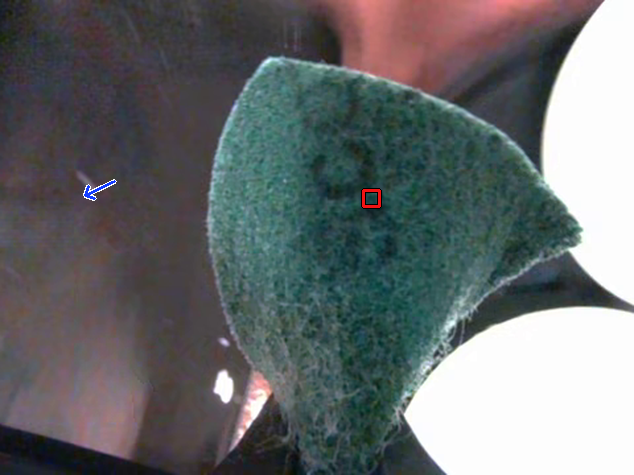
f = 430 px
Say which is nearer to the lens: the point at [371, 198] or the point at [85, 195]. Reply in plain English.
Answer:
The closer one is the point at [371, 198].
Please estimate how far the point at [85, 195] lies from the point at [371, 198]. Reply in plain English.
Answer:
Around 188 mm, point to point.
